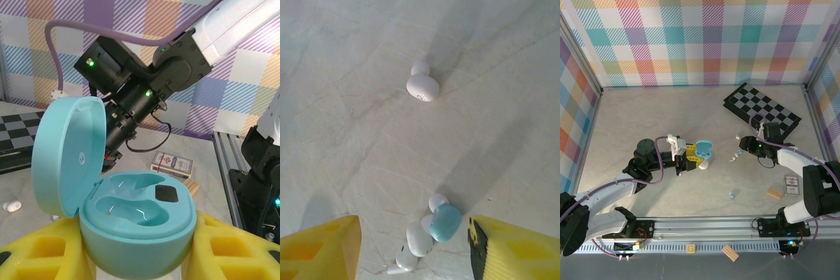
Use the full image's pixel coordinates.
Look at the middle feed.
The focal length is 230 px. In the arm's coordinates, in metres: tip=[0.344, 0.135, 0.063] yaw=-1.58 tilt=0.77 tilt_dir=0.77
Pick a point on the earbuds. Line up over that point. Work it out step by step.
Earbuds: pixel (442, 223)
Where the gripper would land: (463, 203)
Gap right in the image ≈ -0.007 m
Gap up in the image ≈ -0.009 m
Image right, in the arm's axes = (cos(yaw), sin(yaw)) = (cos(-1.58), sin(-1.58)) = (-0.009, -1.000)
Image up, in the arm's axes = (-sin(yaw), cos(yaw)) = (1.000, -0.009)
Move = gap right · image right + gap up · image up = -0.007 · (-0.009, -1.000) + (-0.009) · (1.000, -0.009) = (-0.009, 0.007) m
Target = tip + move = (0.344, 0.135) + (-0.009, 0.007) = (0.335, 0.142) m
Length of the move = √((-0.009)² + 0.007²) = 0.011 m
Lined up before the move (within 0.02 m)? 0.011 < 0.02, so yes
